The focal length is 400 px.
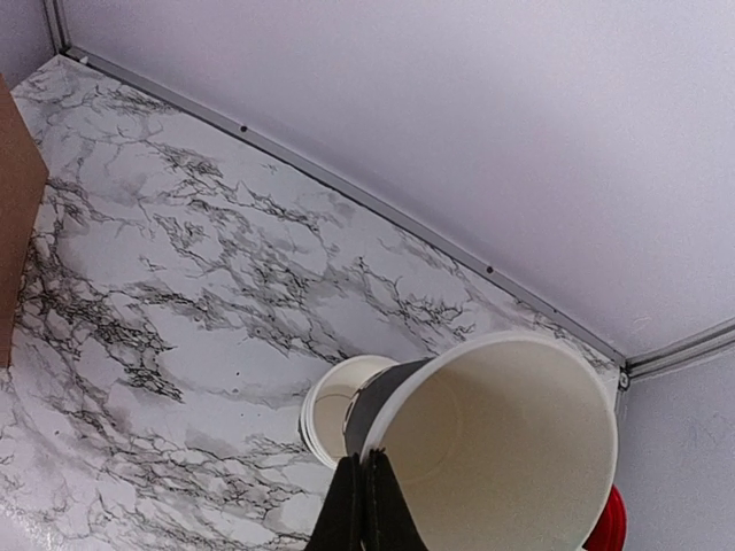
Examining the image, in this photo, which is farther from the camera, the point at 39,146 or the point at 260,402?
the point at 39,146

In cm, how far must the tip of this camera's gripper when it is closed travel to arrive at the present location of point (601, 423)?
7.9

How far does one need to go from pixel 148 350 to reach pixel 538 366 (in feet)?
1.22

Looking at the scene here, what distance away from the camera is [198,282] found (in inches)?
16.16

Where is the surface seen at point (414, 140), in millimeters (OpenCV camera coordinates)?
(66, -155, 447)

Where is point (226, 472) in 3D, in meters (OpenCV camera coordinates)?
(-0.128, 0.195, 0.338)

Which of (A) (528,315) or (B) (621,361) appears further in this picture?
(B) (621,361)

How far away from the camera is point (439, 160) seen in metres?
0.45

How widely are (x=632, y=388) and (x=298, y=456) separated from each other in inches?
22.75

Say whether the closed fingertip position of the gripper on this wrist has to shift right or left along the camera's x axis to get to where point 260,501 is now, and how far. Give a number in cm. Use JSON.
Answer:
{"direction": "left", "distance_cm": 9.7}

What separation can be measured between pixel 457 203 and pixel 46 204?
531mm

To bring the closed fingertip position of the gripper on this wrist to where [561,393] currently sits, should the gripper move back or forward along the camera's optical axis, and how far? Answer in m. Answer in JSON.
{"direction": "forward", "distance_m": 0.024}

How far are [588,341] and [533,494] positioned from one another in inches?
20.77

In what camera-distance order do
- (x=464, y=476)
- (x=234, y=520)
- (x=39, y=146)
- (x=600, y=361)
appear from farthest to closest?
(x=600, y=361) > (x=39, y=146) > (x=234, y=520) > (x=464, y=476)

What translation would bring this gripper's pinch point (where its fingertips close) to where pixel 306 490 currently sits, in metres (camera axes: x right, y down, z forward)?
(-0.053, 0.166, 0.258)

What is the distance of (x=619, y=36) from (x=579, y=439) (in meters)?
0.33

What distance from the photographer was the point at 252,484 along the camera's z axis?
339mm

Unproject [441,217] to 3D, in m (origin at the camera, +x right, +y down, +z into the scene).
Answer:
(0.114, -0.074, 0.528)

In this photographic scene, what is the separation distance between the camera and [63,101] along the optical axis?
0.45 metres

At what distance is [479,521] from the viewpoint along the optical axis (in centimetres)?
12.7

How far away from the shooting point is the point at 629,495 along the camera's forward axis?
1.456 ft

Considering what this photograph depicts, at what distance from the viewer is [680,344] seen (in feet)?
1.57

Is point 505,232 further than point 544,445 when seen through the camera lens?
Yes

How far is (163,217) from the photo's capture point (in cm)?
42.9

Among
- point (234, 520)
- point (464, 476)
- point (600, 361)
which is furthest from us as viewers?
point (600, 361)

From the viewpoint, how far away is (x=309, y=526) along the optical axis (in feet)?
1.10

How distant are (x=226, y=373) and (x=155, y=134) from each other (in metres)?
0.34
